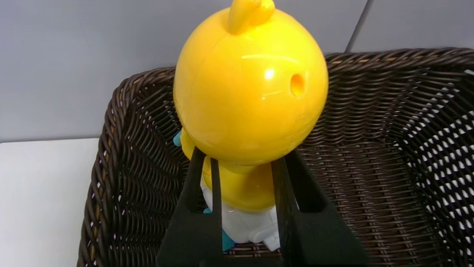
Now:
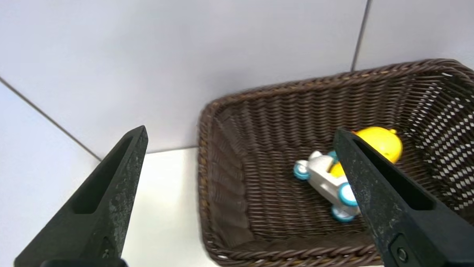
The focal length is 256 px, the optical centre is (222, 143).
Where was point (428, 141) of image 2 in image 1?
[424, 159]
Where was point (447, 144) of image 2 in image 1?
[453, 168]
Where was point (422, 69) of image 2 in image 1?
[441, 61]
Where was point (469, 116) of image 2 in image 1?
out of view
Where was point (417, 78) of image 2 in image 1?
[430, 74]
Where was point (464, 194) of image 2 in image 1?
[469, 238]
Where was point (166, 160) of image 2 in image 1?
[78, 153]
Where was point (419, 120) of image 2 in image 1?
[417, 130]
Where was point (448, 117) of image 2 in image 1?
[460, 132]
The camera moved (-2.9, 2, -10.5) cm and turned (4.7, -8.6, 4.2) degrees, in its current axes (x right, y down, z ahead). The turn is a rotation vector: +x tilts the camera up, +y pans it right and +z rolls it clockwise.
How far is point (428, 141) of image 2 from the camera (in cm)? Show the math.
Match in image 1: (424, 159)
Lens distortion: small
Without the rotation = (424, 159) rotated by (-4.7, 8.6, -4.2) degrees = (499, 165)
Parallax in x = 499 − 428 = 71 px
Pixels from centre = 499 − 222 = 277 px
Depth = (focal length × move right − pixels from centre × move ahead) ÷ parallax = (256 × (-2.9) − 277 × (-10.5)) ÷ 71 = (-742.4 − (-2908.5)) ÷ 71 = 2166.1 ÷ 71 = 30.5 cm
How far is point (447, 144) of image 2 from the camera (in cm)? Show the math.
Match in image 1: (453, 168)
Lens distortion: small
Without the rotation = (453, 168) rotated by (-4.7, 8.6, -4.2) degrees = (540, 174)
Parallax in x = 540 − 447 = 93 px
Pixels from centre = 540 − 222 = 318 px
Depth = (focal length × move right − pixels from centre × move ahead) ÷ parallax = (256 × (-2.9) − 318 × (-10.5)) ÷ 93 = (-742.4 − (-3339)) ÷ 93 = 2596.6 ÷ 93 = 27.9 cm
